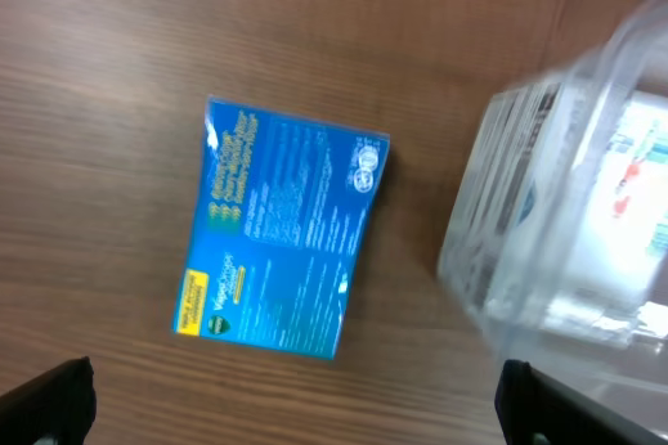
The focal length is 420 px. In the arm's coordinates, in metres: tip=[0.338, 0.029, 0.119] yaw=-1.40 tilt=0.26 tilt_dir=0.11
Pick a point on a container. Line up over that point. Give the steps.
Container: at (573, 265)
Going straight down, the gripper lands at: (294, 263)
Offset right in the picture ≈ 0.126 m
Offset up in the picture ≈ 0.003 m
Picture right, in the arm's axes = (cos(yaw), sin(yaw)) = (cos(-1.40), sin(-1.40)) = (0.170, -0.985)
Picture up, in the arm's axes = (-sin(yaw), cos(yaw)) = (0.985, 0.170)
Move = offset right · picture right + offset up · picture up = 0.126 · (0.170, -0.985) + 0.003 · (0.985, 0.170) = (0.024, -0.124) m
Target = tip + move = (0.338, 0.029) + (0.024, -0.124) = (0.362, -0.095) m
Length of the move = √(0.024² + (-0.124)²) = 0.126 m
Lined up before moving (within 0.02 m)? 0.126 ≥ 0.02, so no
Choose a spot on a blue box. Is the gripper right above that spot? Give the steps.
Blue box: at (292, 167)
Going straight down, the gripper lands at: (294, 263)
Offset right in the picture ≈ -0.001 m
Offset up in the picture ≈ 0.045 m
Picture right, in the arm's axes = (cos(yaw), sin(yaw)) = (cos(-1.40), sin(-1.40)) = (0.170, -0.985)
Picture up, in the arm's axes = (-sin(yaw), cos(yaw)) = (0.985, 0.170)
Move = offset right · picture right + offset up · picture up = -0.001 · (0.170, -0.985) + 0.045 · (0.985, 0.170) = (0.044, 0.009) m
Target = tip + move = (0.338, 0.029) + (0.044, 0.009) = (0.382, 0.038) m
Length of the move = √(0.044² + 0.009²) = 0.045 m
Lined up (within 0.02 m)? 0.045 ≥ 0.02, so no
